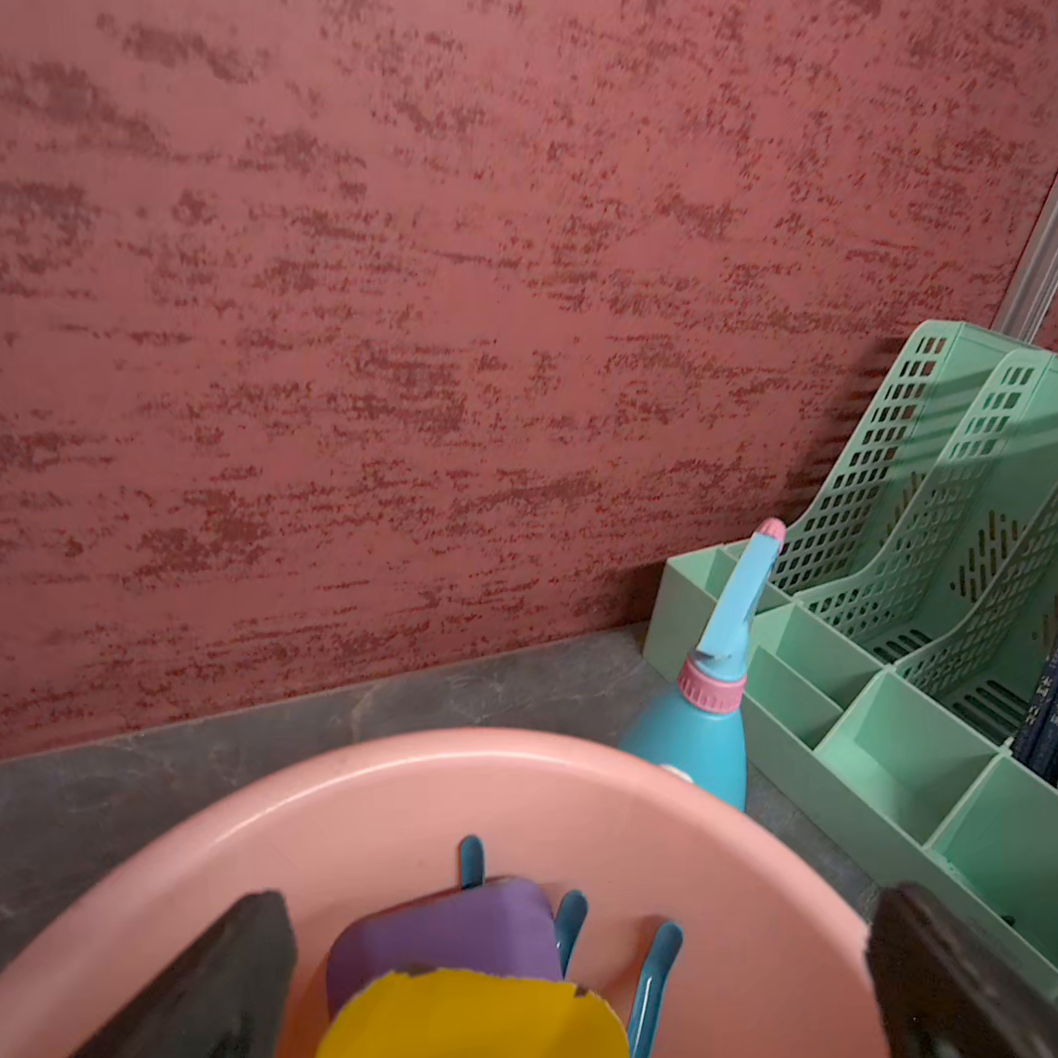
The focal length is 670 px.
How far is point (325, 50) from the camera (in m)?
0.314
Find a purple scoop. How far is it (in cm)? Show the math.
Position in the image: (485, 928)
Opposite edges: (327, 962), (554, 926)
Apparent span = sqrt((554 - 327)^2 + (962 - 926)^2) = 230 px
Real span: about 6.9 cm
Depth = focal length * real span / apparent span = 670 * 6.9 / 230 = 20.1 cm
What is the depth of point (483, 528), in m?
0.499
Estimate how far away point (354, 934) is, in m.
0.201
